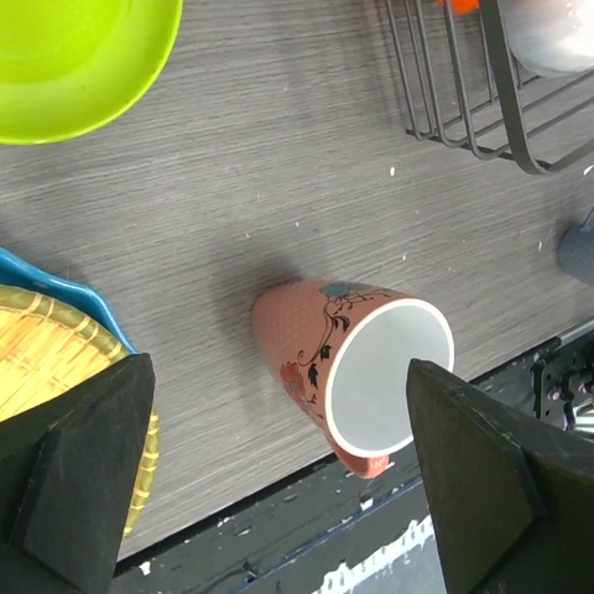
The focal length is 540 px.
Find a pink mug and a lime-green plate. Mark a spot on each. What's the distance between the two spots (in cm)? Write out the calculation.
Pink mug: pixel (343, 333), depth ≈ 24.0 cm
Lime-green plate: pixel (11, 71), depth ≈ 22.9 cm
Difference across the image ≈ 18.4 cm
Depth difference = 24.0 - 22.9 = 1.1 cm
Straight-line distance = √(difference across the image² + depth difference²) = √(18.4² + 1.1²) = 18.4 cm
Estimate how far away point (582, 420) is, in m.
0.55
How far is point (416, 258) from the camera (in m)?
0.39
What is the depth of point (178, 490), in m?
0.33
